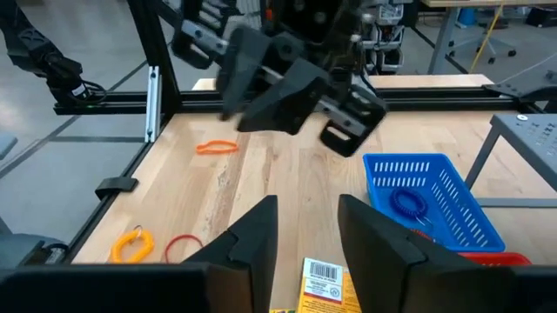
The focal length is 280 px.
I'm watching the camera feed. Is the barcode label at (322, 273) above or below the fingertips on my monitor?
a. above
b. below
b. below

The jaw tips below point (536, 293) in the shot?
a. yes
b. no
b. no

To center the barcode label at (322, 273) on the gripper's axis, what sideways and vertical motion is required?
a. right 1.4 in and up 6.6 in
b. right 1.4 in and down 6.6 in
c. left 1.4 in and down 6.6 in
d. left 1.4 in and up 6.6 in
b. right 1.4 in and down 6.6 in

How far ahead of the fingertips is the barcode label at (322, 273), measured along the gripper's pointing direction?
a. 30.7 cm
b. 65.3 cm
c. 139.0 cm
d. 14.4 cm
d. 14.4 cm

